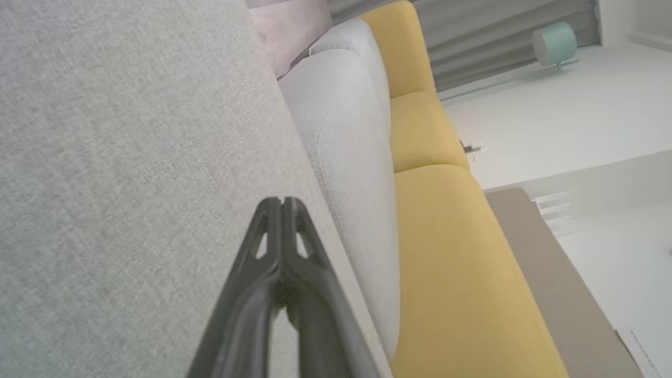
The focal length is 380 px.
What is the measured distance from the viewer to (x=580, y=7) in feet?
11.000

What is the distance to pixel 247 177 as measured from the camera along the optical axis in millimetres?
269

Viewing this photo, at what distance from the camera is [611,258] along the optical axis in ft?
5.801

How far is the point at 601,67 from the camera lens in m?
3.020

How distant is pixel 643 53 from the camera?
299.9 centimetres

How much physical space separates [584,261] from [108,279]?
2050 millimetres

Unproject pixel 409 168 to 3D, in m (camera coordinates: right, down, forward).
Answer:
(0.333, -0.095, 1.828)

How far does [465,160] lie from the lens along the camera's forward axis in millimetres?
1827

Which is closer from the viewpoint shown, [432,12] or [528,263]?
[528,263]

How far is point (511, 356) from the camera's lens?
85.8 centimetres

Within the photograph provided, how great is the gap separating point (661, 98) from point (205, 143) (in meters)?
2.829

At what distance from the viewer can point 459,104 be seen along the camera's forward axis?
3.293m

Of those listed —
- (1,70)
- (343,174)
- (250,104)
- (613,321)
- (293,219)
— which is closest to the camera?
(293,219)

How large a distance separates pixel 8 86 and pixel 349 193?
0.603m

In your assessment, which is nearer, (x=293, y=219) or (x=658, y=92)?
(x=293, y=219)

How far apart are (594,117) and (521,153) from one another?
50.4cm

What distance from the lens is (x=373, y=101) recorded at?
139.3cm

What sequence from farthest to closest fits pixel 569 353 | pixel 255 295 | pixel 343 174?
pixel 569 353
pixel 343 174
pixel 255 295

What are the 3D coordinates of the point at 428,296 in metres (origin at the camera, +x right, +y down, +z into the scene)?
(0.241, 0.286, 1.059)

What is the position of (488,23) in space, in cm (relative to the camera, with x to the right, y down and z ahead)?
(131.2, -143.7, 344.9)

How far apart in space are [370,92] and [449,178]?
0.507m

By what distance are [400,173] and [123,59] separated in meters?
1.654

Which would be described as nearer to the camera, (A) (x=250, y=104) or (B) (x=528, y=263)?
(A) (x=250, y=104)
